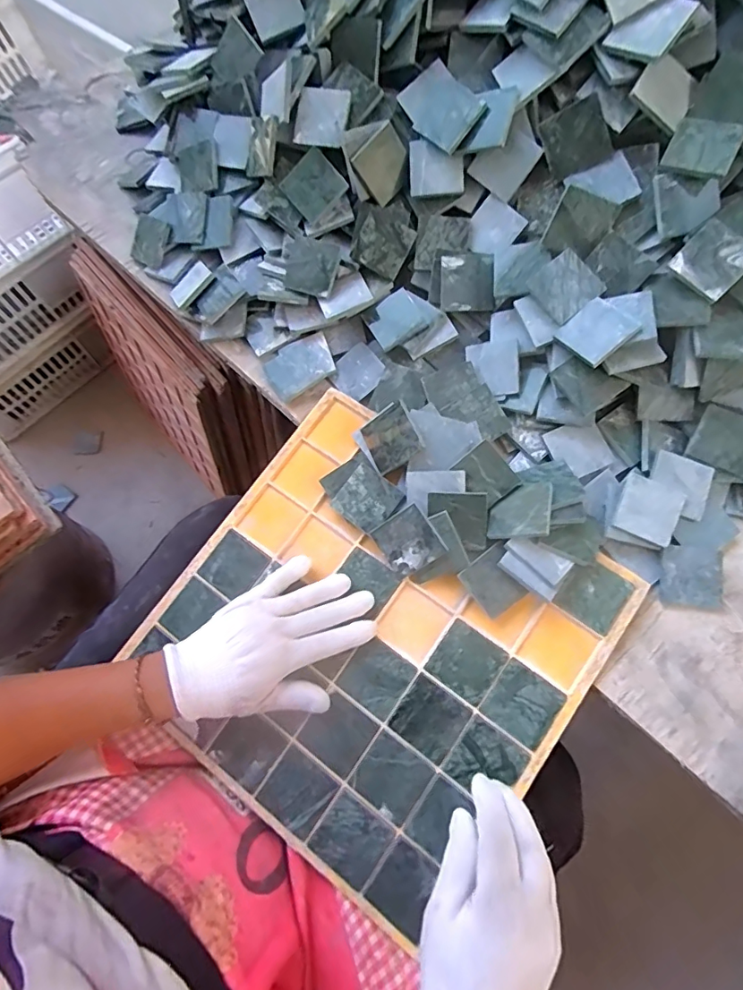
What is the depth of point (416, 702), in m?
0.42
